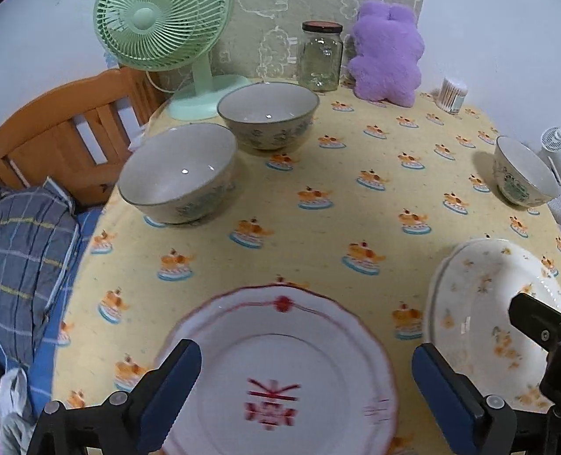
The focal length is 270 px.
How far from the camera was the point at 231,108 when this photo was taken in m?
0.331

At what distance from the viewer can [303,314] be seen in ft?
0.638

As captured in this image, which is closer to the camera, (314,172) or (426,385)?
(426,385)

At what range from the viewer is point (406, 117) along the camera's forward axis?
1.384 feet

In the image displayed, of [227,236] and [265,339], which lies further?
[227,236]

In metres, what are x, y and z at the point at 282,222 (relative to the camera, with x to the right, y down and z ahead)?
(0.002, -0.005, 0.281)

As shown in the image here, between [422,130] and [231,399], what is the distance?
471 mm

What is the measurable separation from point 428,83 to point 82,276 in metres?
0.731

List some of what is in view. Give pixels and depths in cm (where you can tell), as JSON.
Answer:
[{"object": "purple plush toy", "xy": [388, 55], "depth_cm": 38.5}, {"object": "shared table", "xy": [347, 167], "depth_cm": 33.3}, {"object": "lidded glass jar", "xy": [322, 57]}, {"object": "red-rimmed white plate", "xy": [282, 398], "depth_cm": 17.3}, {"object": "yellow printed tablecloth", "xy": [347, 188], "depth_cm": 31.0}]

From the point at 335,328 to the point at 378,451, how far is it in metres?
0.098

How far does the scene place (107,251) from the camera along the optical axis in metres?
0.269

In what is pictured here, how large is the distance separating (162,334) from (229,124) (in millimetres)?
236

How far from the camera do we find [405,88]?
0.415 meters

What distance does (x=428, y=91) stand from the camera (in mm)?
511

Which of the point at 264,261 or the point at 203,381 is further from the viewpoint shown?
the point at 264,261

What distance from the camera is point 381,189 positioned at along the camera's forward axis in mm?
309

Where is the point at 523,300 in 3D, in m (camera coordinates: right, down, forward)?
(0.125, 0.032, 0.093)

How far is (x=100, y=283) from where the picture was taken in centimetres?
24.5
